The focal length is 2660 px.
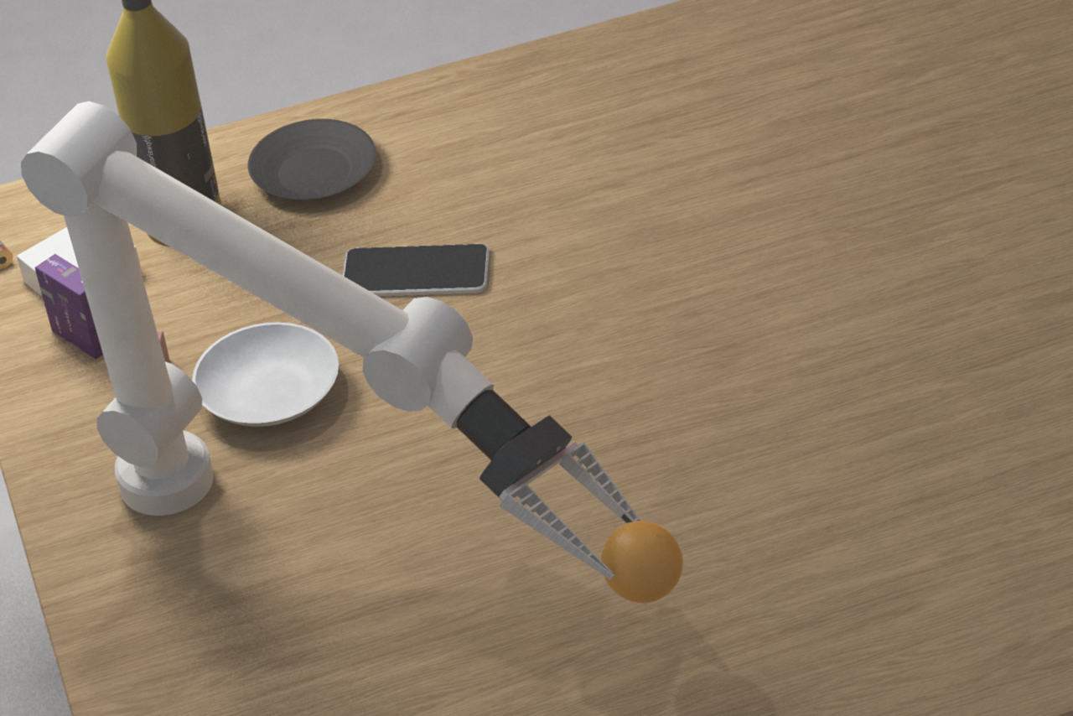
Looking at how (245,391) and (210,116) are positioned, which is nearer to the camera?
(245,391)

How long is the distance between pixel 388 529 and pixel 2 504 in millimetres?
1159

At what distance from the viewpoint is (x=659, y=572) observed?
232.6cm

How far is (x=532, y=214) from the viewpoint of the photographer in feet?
9.57

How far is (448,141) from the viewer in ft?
9.92

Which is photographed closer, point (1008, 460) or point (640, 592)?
point (640, 592)

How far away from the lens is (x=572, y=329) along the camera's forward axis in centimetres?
277.4

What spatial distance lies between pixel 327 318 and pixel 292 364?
0.39 metres

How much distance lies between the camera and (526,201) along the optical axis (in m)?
2.93

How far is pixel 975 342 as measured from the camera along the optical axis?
8.894 feet

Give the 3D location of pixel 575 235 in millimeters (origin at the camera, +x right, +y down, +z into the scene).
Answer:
(42, -133, 2885)

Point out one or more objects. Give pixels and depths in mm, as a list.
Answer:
- bowl (266, 373): 2754 mm
- box (68, 304): 2767 mm

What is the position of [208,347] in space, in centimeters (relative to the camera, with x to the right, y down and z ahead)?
(-34.5, -1.1, 279.7)

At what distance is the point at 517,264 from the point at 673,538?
0.58 metres

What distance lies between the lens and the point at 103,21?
14.449 ft

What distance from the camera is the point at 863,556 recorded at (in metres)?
2.51

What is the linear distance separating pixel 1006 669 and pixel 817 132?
2.629 ft
